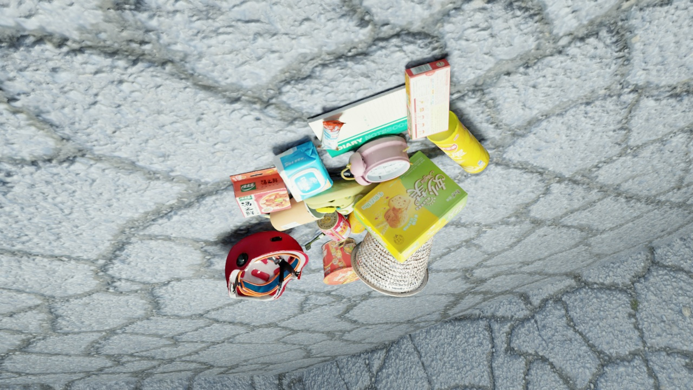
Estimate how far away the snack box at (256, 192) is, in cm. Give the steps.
Edges: (235, 199), (286, 187)
Actual size ~ 11.7 cm
Size in pixels = sqrt((286 - 235)**2 + (199 - 187)**2) = 52 px
Focal length ~ 500 px
Depth = focal length * actual size / size in pixels = 500 * 11.7 / 52 = 112.5 cm
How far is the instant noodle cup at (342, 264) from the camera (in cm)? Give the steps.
Edges: (347, 238), (347, 283)
Actual size ~ 13.8 cm
Size in pixels = 283 - 238 = 45 px
Depth = focal length * actual size / size in pixels = 500 * 13.8 / 45 = 153.3 cm
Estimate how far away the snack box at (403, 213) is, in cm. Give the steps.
Edges: (373, 237), (444, 172)
Actual size ~ 21.6 cm
Size in pixels = sqrt((444 - 373)**2 + (237 - 172)**2) = 96 px
Depth = focal length * actual size / size in pixels = 500 * 21.6 / 96 = 112.5 cm
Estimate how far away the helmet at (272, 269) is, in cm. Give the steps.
Edges: (225, 262), (307, 262)
Actual size ~ 22.1 cm
Size in pixels = 307 - 225 = 82 px
Depth = focal length * actual size / size in pixels = 500 * 22.1 / 82 = 134.8 cm
